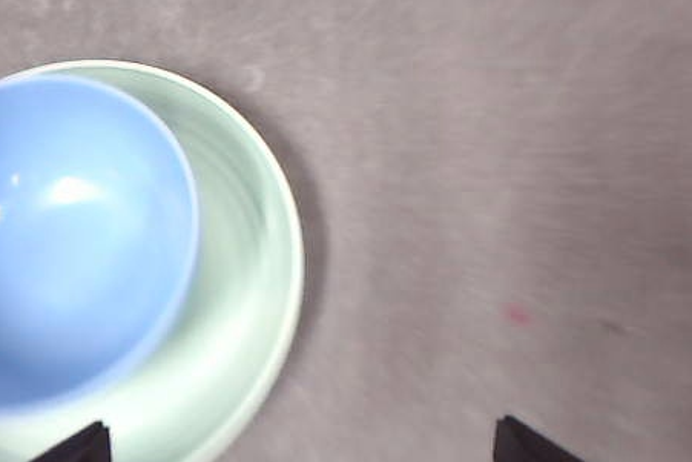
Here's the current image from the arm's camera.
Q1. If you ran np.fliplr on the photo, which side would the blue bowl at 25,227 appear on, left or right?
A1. Right.

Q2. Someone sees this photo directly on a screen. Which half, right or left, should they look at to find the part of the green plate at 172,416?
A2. Left.

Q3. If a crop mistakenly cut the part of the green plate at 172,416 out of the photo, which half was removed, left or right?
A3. Left.

